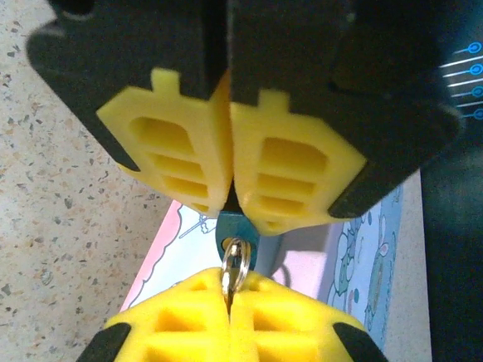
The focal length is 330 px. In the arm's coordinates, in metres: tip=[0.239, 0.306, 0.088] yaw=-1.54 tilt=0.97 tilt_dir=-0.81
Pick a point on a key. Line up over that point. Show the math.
Key: at (235, 264)
Spot straight below the gripper: (102, 258)
Error right in the image ≈ -0.006 m (measured in the arm's xy plane; from this camera angle, the point appears right of the landing spot)
Error up in the image ≈ 0.008 m
Image right, in the arm's axes = (cos(yaw), sin(yaw)) = (cos(-1.54), sin(-1.54)) = (0.031, -1.000)
Image up, in the arm's axes = (-sin(yaw), cos(yaw)) = (1.000, 0.031)
Move = error right × image right + error up × image up = -0.006 × (0.031, -1.000) + 0.008 × (1.000, 0.031) = (0.008, 0.006) m
Target = tip + move = (0.239, 0.306) + (0.008, 0.006) = (0.247, 0.312) m
Distance to move = √(0.008² + 0.006²) = 0.010 m
Lined up to begin with (within 0.02 m)? 0.010 < 0.02, so yes
